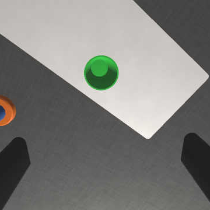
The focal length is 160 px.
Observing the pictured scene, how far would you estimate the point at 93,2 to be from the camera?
1.270 feet

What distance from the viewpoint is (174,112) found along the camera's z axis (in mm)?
504

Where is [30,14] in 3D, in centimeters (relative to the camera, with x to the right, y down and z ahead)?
(-18.2, -22.0, 38.5)

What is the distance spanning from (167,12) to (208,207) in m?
0.750

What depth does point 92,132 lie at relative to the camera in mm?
507

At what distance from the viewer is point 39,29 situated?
15.65 inches

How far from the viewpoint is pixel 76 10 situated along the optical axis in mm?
390

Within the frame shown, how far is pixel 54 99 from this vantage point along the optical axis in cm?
46.2

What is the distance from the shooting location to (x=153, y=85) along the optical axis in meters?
0.469

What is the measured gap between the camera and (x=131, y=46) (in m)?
0.429

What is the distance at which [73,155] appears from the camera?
0.531 meters

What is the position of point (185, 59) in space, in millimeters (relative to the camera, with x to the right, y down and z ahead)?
(223, -127, 451)

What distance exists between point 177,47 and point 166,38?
0.040 meters

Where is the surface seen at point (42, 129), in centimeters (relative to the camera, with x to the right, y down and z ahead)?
(-19.2, 7.5, 49.0)
